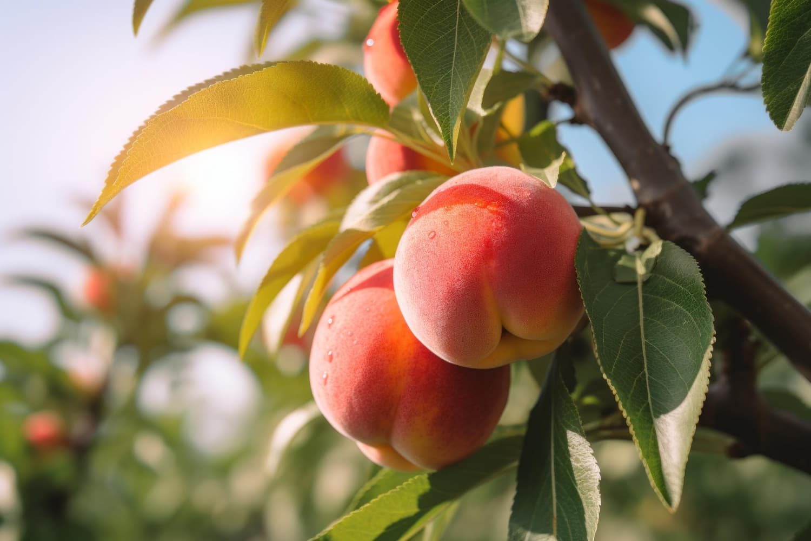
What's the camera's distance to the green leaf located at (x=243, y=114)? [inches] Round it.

~14 in

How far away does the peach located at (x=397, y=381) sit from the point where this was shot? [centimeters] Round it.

~35 cm

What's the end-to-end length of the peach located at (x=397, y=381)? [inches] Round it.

~3 in

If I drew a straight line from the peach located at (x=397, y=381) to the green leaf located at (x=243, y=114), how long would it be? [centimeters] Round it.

~11 cm

